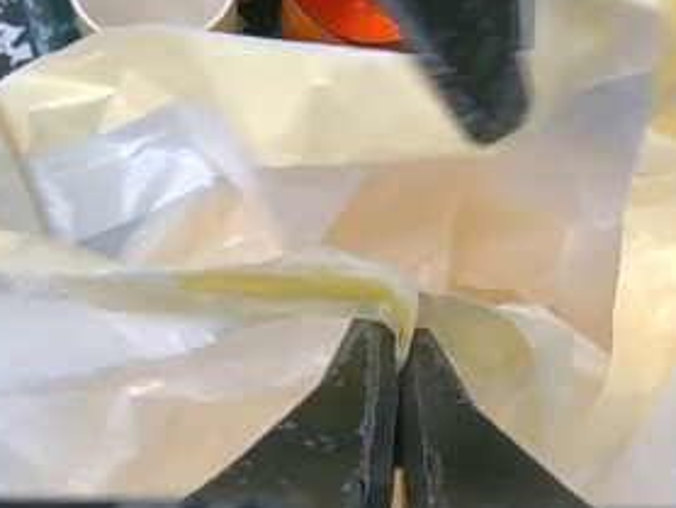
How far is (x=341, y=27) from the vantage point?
0.51 m

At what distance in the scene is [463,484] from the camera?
0.08 metres

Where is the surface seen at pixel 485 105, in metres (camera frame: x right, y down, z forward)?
(0.028, -0.028, 0.178)

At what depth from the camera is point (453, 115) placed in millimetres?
183

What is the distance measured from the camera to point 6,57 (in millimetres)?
554

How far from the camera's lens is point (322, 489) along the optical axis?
0.08 metres

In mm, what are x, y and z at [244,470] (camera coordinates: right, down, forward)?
(-9, 20, 90)

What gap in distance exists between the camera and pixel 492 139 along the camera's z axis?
18.3 cm

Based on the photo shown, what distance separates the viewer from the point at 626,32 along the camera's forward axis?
174mm

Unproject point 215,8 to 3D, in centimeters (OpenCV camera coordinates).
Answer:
(-5.9, -11.9, 46.2)

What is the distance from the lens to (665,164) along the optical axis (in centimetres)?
18.1

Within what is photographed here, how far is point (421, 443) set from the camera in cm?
9.6
